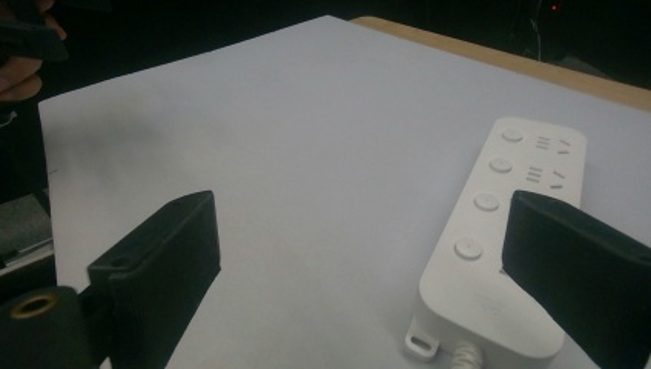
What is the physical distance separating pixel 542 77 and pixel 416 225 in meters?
0.324

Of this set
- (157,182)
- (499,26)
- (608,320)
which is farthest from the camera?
(499,26)

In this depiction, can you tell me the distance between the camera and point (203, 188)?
0.293 m

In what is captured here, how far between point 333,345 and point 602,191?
0.234 m

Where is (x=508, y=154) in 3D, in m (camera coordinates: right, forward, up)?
(0.136, 0.246, 0.022)

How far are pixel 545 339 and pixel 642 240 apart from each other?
13.6 centimetres

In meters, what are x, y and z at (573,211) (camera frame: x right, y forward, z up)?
(0.060, 0.080, -0.007)

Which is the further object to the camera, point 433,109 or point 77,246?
point 433,109

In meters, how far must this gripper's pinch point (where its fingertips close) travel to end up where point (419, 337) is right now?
0.104

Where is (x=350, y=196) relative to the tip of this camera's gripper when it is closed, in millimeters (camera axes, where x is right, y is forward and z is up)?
(12, 159, -3)

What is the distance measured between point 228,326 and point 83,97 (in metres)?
0.430

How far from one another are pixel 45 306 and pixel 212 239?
0.124ft

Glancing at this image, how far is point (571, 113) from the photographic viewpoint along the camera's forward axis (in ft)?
1.100

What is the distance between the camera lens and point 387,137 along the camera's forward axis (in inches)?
12.97

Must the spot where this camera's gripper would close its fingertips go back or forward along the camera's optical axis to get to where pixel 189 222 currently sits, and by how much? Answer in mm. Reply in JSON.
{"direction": "back", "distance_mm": 37}

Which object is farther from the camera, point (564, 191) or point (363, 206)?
point (363, 206)

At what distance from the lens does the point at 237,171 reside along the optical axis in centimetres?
30.7

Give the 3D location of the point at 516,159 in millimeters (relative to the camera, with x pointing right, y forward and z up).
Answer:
(139, 241, 18)

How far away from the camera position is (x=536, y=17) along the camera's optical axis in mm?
1682

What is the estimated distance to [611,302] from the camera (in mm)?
65

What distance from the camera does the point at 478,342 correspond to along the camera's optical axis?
6.03 inches

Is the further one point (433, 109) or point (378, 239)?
point (433, 109)

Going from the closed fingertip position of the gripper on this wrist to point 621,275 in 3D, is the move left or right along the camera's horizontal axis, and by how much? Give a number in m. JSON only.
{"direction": "right", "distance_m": 0.048}

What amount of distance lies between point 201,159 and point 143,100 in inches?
7.12

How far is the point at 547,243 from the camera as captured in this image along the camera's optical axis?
0.080m

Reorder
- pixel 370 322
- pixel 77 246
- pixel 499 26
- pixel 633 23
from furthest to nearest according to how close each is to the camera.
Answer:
pixel 499 26 → pixel 633 23 → pixel 77 246 → pixel 370 322

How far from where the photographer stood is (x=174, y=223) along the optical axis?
0.073 metres
